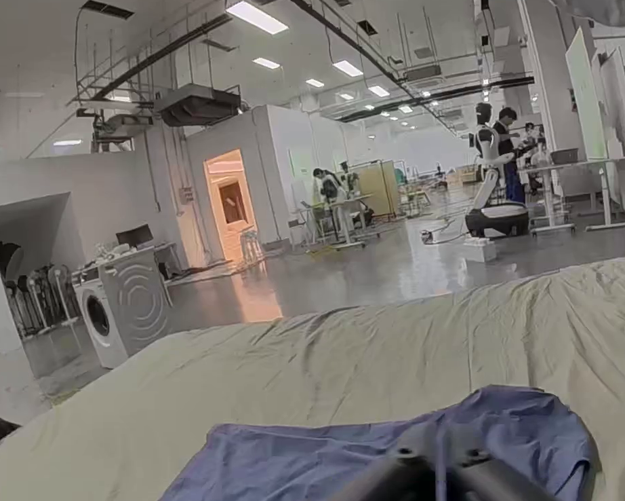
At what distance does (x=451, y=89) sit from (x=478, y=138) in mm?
4201

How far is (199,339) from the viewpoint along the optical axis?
4.809ft

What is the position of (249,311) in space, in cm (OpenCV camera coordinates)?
(-66.0, 60.6, 391.5)

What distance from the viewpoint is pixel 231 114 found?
26.305 feet

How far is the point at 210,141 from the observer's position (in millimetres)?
8250

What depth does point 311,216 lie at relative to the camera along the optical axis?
24.565 ft

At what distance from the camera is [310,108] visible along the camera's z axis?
27.406 ft

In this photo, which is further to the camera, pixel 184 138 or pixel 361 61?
pixel 184 138

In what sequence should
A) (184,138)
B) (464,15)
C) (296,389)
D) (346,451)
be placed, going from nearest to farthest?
1. (346,451)
2. (296,389)
3. (464,15)
4. (184,138)

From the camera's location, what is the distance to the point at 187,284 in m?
7.138

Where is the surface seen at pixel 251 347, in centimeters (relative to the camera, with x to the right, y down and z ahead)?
(-20.1, 29.6, 119.0)

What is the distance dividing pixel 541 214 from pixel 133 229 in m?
7.644

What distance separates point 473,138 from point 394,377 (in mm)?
3832

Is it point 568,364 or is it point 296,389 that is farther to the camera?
point 296,389

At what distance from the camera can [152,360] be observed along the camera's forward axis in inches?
53.49

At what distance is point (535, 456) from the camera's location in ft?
1.250

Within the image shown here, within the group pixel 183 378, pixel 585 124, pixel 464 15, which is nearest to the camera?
pixel 183 378

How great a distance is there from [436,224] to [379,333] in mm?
5395

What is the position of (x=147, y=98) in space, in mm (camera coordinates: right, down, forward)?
(-3779, -3175, 7741)

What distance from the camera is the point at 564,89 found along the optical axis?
468.2 cm

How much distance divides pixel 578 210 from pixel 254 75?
7.061 meters

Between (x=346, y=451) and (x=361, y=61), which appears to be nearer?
(x=346, y=451)

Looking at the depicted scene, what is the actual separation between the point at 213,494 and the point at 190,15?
8091 mm
